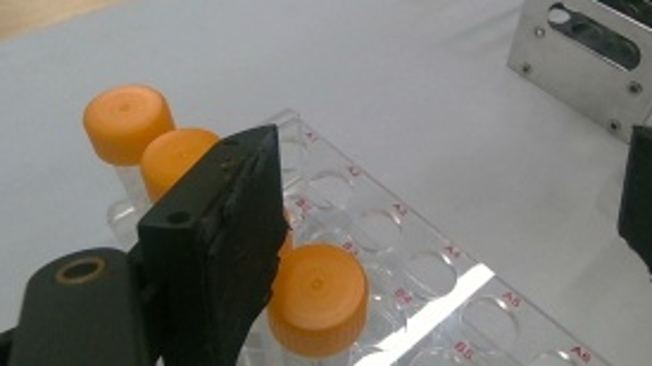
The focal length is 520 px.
The physical width of the orange cap seen at (317, 310) comes out to 18 millimeters.
Seen from the camera, the perforated metal rack seen at (615, 17) lies at a depth of 292 millimeters.
The orange cap seen at (317, 310) is at a depth of 100 millimeters.
